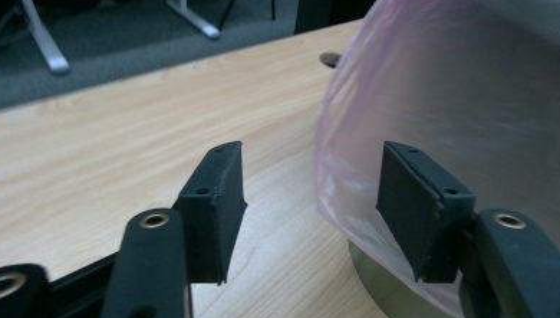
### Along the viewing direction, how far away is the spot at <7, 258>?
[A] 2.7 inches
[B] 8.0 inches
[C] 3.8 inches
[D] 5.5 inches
[B]

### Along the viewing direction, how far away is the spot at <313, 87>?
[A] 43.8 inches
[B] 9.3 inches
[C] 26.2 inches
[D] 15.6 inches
[D]

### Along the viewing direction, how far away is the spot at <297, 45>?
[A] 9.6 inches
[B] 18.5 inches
[B]

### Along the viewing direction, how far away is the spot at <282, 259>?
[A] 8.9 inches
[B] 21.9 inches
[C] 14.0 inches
[A]

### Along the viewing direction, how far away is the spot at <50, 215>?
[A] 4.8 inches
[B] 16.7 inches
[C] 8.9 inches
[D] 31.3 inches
[C]

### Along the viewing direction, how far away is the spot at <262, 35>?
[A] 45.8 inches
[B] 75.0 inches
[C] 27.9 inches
[B]

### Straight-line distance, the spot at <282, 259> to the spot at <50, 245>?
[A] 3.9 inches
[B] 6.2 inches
[B]

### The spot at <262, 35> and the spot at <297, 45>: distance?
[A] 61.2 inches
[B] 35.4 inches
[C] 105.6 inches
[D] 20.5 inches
[A]

